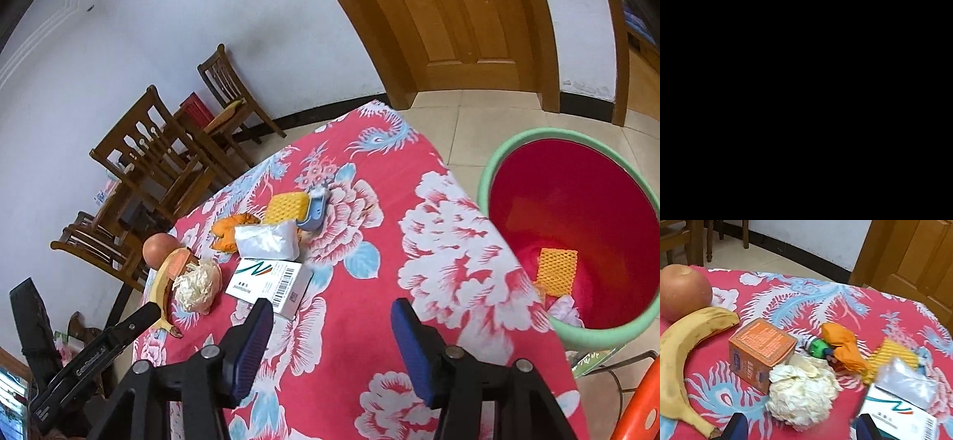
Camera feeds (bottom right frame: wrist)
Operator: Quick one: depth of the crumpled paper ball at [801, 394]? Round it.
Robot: 17 cm
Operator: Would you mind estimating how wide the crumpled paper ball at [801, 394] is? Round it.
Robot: 5 cm
